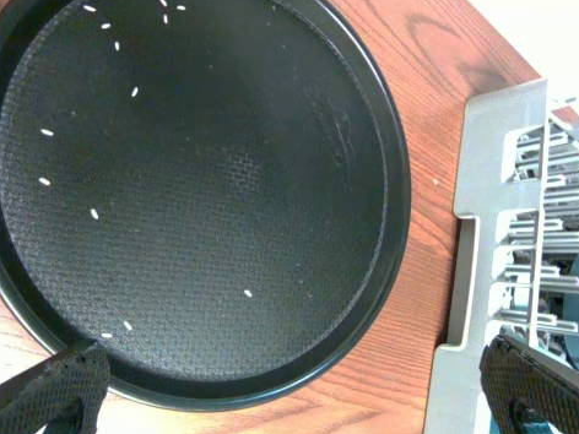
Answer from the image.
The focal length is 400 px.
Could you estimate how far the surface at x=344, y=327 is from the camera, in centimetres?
36.6
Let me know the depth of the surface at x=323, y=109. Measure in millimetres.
374
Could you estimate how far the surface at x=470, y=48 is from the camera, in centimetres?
52.3
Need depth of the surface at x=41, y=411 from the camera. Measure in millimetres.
72
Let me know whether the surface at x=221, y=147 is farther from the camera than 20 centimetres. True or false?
True
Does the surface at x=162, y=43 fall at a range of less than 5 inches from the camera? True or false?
False
